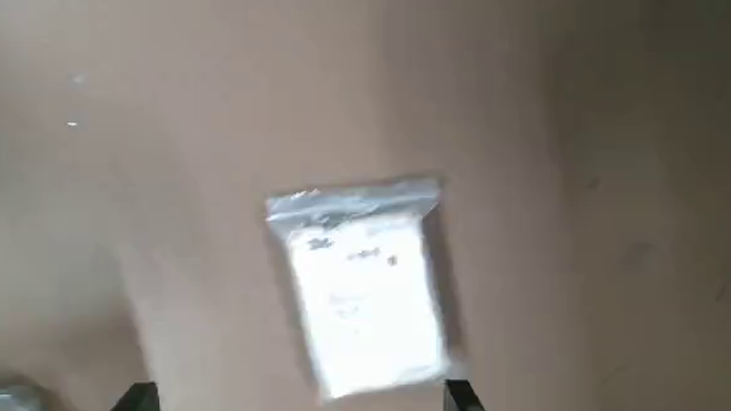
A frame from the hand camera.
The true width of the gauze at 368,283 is 8.2cm.
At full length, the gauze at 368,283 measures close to 12.1cm.
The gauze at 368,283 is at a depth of 27.7cm.
